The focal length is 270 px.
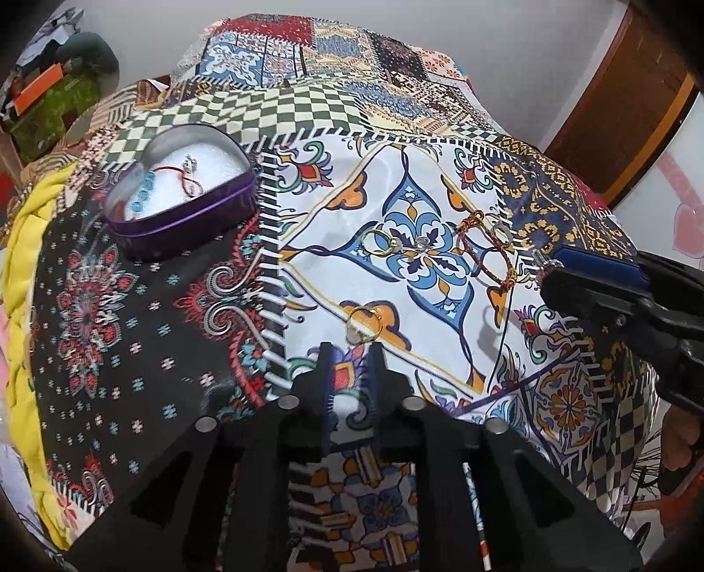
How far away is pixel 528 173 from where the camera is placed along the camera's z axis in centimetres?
22.6

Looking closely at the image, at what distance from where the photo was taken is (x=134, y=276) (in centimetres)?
12.4

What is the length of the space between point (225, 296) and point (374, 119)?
0.648ft

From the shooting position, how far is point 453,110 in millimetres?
471

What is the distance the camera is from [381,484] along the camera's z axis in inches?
3.63

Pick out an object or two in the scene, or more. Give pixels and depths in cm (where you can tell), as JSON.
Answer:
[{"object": "purple heart-shaped tin", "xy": [185, 207], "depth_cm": 11.6}, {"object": "pale stone", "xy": [381, 244], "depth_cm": 16.9}, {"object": "thin gold ring", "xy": [363, 324]}, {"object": "red cord bracelet", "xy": [187, 182]}]

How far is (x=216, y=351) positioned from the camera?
11.0 cm

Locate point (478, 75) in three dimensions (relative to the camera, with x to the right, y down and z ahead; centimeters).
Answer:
(78.1, -129.3, 116.9)

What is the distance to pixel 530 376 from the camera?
0.14 metres

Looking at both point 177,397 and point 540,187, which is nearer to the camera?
point 177,397

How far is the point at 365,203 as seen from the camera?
17.6 centimetres

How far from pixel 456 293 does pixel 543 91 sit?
7.095 feet

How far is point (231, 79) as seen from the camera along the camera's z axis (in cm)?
32.2

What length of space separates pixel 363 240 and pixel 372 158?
0.06 metres

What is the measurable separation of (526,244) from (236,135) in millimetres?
262

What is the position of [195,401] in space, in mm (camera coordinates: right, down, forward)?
(-68, 51, 94)

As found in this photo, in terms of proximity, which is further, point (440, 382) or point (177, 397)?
point (440, 382)

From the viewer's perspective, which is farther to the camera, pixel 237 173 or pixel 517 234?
pixel 517 234
